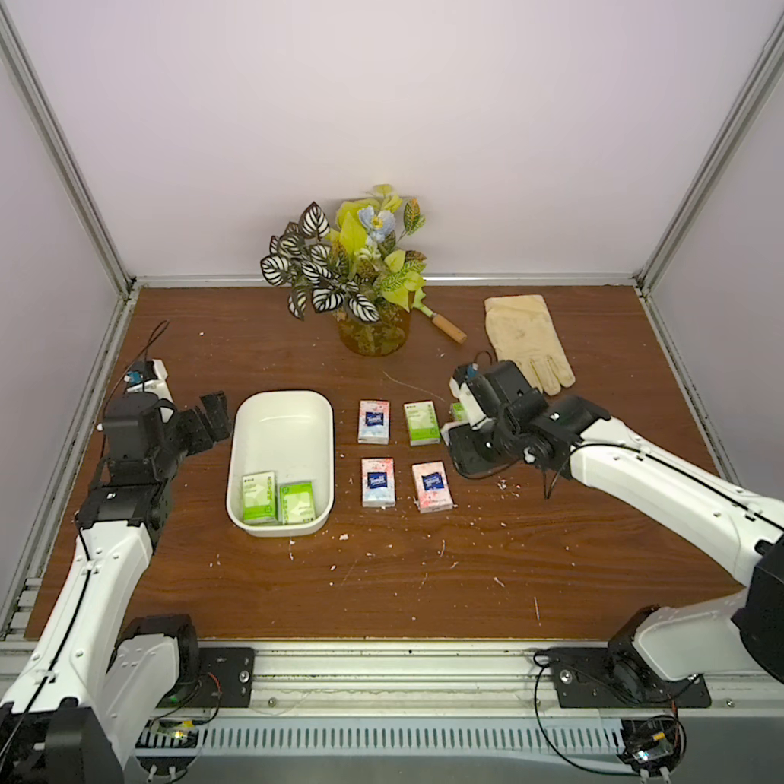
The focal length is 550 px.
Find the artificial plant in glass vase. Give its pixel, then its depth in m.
(357, 265), 0.945 m
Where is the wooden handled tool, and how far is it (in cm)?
(449, 330), 112.8 cm
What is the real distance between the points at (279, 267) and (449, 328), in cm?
39.3
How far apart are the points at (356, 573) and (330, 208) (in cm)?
63.3
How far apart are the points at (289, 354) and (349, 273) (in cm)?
25.1
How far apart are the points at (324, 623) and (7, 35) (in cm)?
100.1
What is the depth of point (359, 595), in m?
0.82
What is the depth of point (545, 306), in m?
1.18
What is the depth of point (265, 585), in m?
0.83
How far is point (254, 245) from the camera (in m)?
0.94
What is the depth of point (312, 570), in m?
0.85
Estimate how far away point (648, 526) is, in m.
0.89
